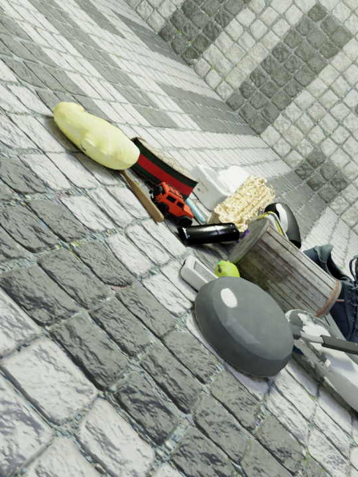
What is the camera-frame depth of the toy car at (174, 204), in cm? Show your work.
Opposite edges: (157, 184), (189, 225)
Actual size across the line of sight ≈ 9.7 cm
Size in pixels = √((189 − 157)² + (225 − 184)²) = 52 px
Focal length ≈ 610 px
Distance = focal length × actual size / size in pixels = 610 × 9.7 / 52 = 113.8 cm
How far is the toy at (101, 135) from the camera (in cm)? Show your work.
Opposite edges: (53, 108), (135, 163)
Actual size across the line of sight ≈ 17.4 cm
Size in pixels = √((135 − 53)² + (163 − 108)²) = 99 px
Distance = focal length × actual size / size in pixels = 610 × 17.4 / 99 = 107.2 cm
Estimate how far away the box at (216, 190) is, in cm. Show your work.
Opposite edges: (191, 174), (249, 174)
Actual size across the line of sight ≈ 13.9 cm
Size in pixels = 249 − 191 = 58 px
Distance = focal length × actual size / size in pixels = 610 × 13.9 / 58 = 146.2 cm
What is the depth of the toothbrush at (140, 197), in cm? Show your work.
Opposite edges: (122, 170), (161, 222)
Actual size across the line of sight ≈ 11.8 cm
Size in pixels = √((161 − 122)² + (222 − 170)²) = 65 px
Distance = focal length × actual size / size in pixels = 610 × 11.8 / 65 = 110.7 cm
